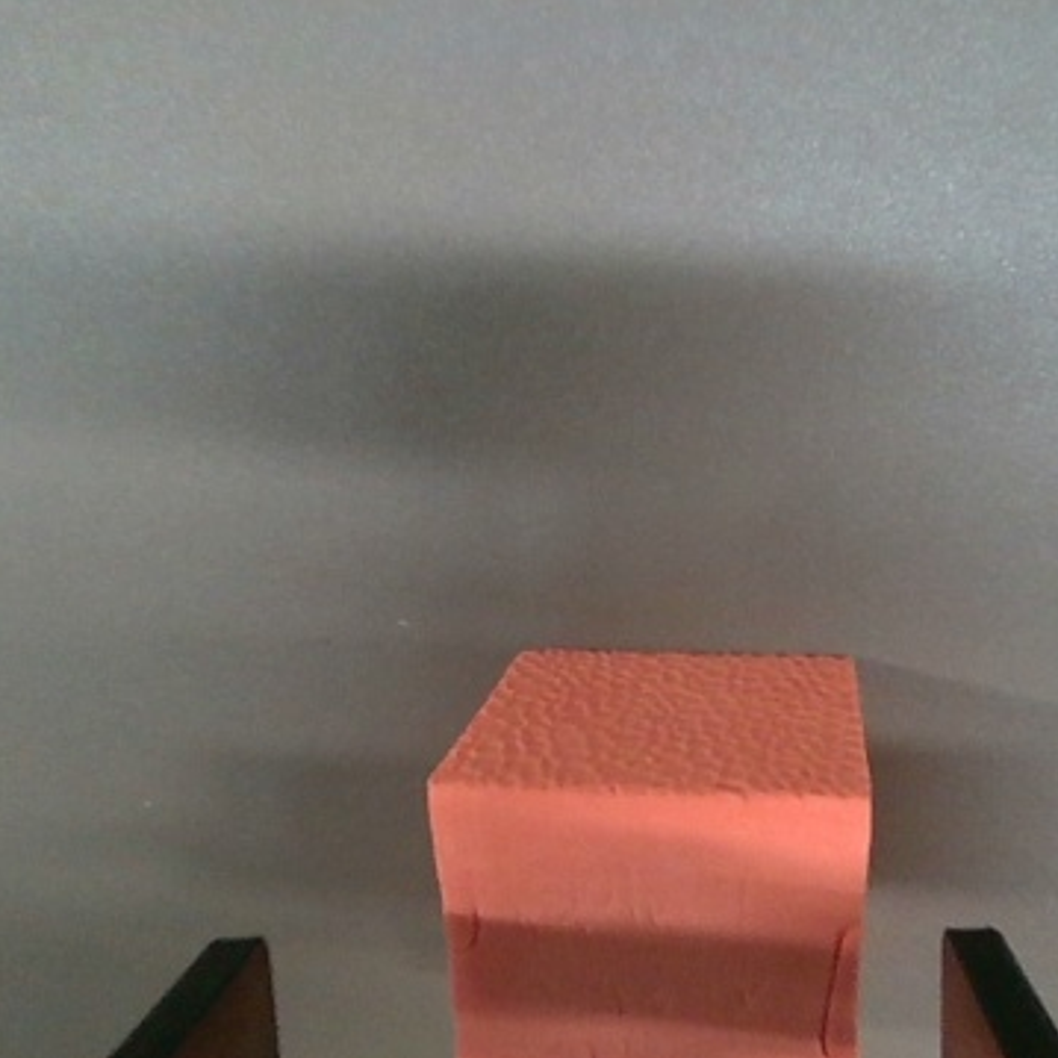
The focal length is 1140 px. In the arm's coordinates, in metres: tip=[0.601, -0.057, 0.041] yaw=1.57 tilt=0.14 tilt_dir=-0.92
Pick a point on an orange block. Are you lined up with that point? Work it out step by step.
Orange block: pixel (652, 817)
Where the gripper would land: (613, 979)
Gap right in the image ≈ 0.008 m
Gap up in the image ≈ 0.031 m
Image right, in the arm's axes = (cos(yaw), sin(yaw)) = (cos(1.57), sin(1.57)) = (0.001, 1.000)
Image up, in the arm's axes = (-sin(yaw), cos(yaw)) = (-1.000, 0.001)
Move = gap right × image right + gap up × image up = 0.008 × (0.001, 1.000) + 0.031 × (-1.000, 0.001) = (-0.031, 0.008) m
Target = tip + move = (0.601, -0.057) + (-0.031, 0.008) = (0.570, -0.049) m
Distance to move = √((-0.031)² + 0.008²) = 0.032 m
Lined up (within 0.02 m)? 0.032 ≥ 0.02, so no
